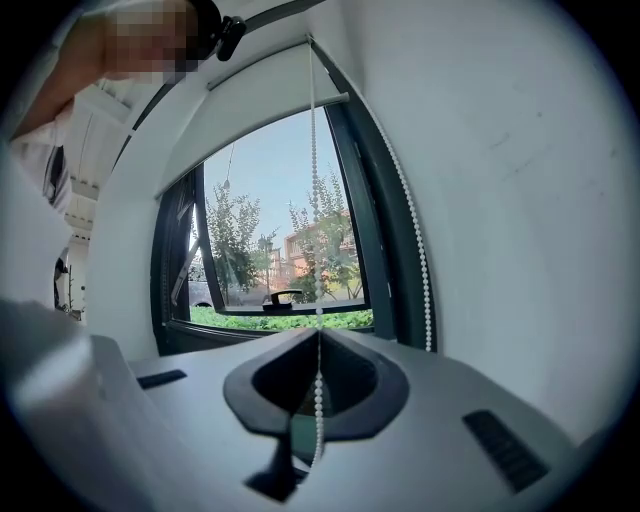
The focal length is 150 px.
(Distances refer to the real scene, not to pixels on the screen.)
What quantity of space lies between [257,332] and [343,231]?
1.165ft

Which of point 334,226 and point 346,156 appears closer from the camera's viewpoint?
point 346,156

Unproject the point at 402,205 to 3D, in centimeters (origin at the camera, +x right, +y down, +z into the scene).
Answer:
(11.7, -6.7, 19.6)

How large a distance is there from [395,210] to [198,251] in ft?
2.452

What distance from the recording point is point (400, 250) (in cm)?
19.2

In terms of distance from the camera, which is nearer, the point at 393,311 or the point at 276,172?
the point at 393,311

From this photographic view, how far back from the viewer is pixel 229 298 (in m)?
0.587

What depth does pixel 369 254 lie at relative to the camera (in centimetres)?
23.2

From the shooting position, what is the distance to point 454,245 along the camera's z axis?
4.56 inches

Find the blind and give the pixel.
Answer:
(250, 94)

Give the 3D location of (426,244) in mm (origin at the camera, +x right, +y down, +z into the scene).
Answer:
(136, -10, 171)

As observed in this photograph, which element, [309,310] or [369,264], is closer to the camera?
[369,264]

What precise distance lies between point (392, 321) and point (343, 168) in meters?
0.289

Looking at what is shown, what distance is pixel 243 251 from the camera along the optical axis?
0.552 m

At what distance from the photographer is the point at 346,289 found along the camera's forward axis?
0.465 metres

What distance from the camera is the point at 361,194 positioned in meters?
0.252

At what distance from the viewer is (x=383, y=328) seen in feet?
0.679

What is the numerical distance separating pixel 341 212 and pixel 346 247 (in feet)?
0.357
